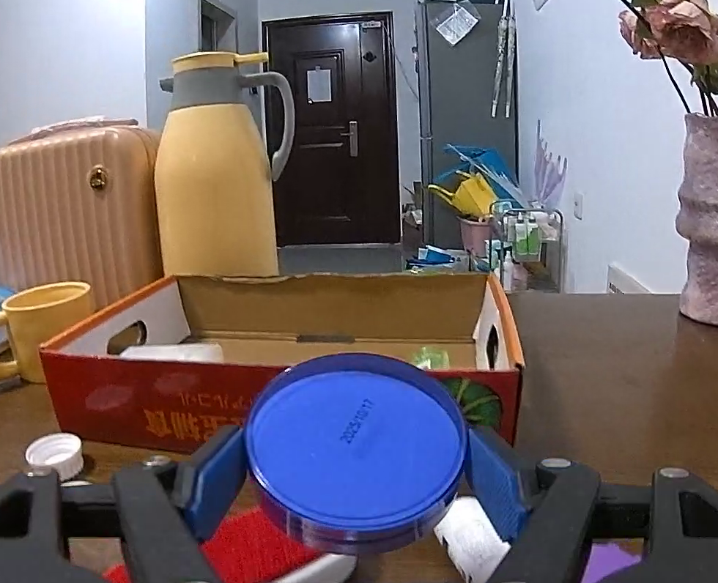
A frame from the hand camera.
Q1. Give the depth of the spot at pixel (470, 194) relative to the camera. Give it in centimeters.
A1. 263.8 cm

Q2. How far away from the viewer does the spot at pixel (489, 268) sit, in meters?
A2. 2.389 m

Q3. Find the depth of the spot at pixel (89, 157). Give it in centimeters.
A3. 55.7 cm

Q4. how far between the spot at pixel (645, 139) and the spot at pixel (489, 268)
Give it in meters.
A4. 1.215 m

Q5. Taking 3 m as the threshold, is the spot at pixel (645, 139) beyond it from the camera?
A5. nope

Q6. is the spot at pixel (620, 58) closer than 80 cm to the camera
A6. nope

